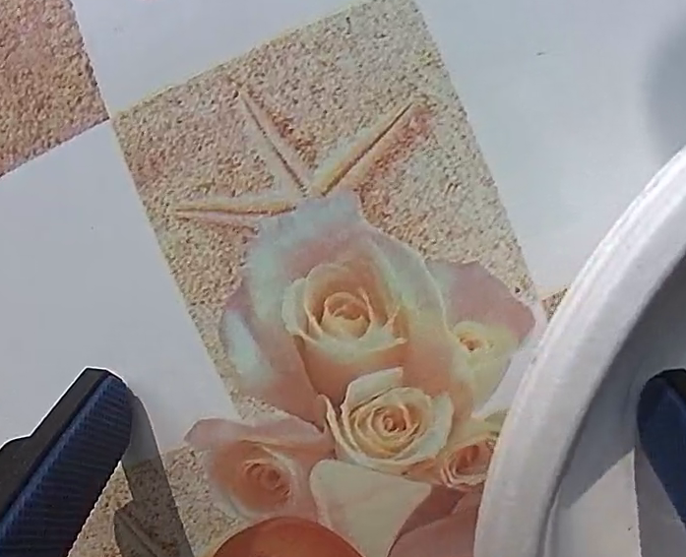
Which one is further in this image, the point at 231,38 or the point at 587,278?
the point at 231,38

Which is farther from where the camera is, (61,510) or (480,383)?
(480,383)

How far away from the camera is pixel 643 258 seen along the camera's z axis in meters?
0.06

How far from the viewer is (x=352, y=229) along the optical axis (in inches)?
4.34

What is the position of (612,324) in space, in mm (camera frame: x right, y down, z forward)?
(29, 6, 62)

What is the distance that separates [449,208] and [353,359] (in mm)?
33

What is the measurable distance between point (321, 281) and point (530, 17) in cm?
6.4

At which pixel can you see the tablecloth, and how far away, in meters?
(221, 83), 0.107 meters

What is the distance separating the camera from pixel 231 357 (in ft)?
0.38

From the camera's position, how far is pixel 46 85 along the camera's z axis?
0.11 m

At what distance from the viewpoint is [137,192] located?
11.0 cm

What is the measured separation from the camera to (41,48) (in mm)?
106

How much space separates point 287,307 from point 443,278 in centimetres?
2.9

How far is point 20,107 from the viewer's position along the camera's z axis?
0.11m

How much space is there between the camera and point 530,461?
0.212ft

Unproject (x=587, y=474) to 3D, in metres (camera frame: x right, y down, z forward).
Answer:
(0.045, 0.039, 0.105)

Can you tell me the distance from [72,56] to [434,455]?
0.351 ft
